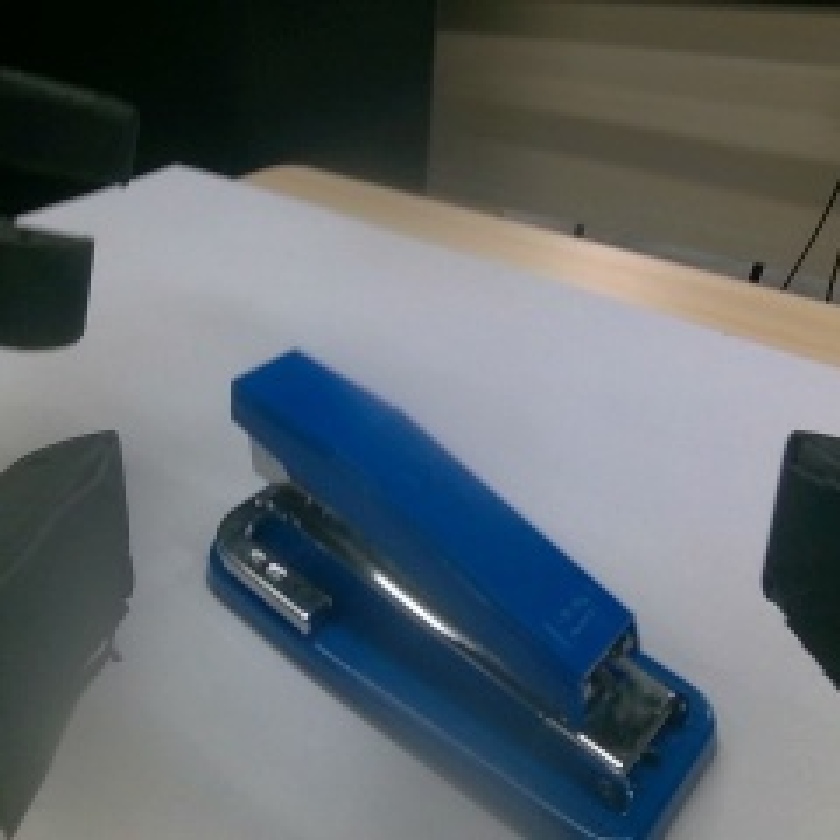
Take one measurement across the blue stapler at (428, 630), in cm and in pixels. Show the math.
Physical size ≈ 5.9 cm
Opposite edges: (361, 710), (523, 521)
Size in pixels = sqrt((523 - 361)^2 + (710 - 521)^2) = 249 px
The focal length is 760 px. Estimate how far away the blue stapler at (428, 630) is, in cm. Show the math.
Distance from the camera = focal length * physical size / size in pixels = 760 * 5.9 / 249 = 18.0 cm
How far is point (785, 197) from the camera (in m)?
1.235
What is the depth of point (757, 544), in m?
0.220
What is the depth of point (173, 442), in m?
0.273
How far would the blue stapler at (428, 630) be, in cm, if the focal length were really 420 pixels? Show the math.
Distance from the camera = focal length * physical size / size in pixels = 420 * 5.9 / 249 = 10.0 cm
